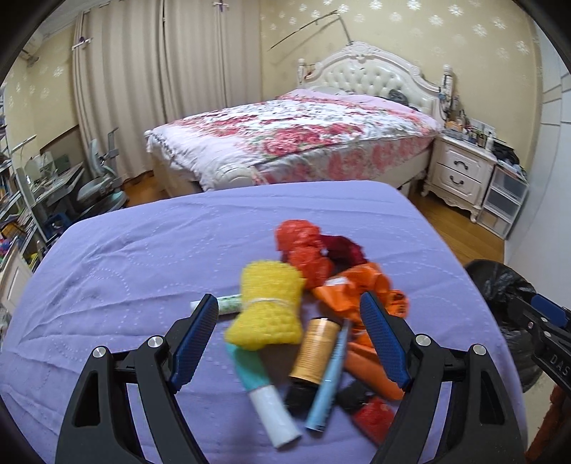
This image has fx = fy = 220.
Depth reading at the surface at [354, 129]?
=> Depth: 758 mm.
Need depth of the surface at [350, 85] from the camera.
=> I'd say 1828 mm.
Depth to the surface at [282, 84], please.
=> It's 2578 mm away.
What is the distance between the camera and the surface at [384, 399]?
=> It's roughly 115 mm from the lens.
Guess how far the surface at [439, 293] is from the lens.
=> I'd say 181 mm.
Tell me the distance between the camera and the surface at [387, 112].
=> Looks like 1215 mm.
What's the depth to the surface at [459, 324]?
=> Depth: 151 mm.
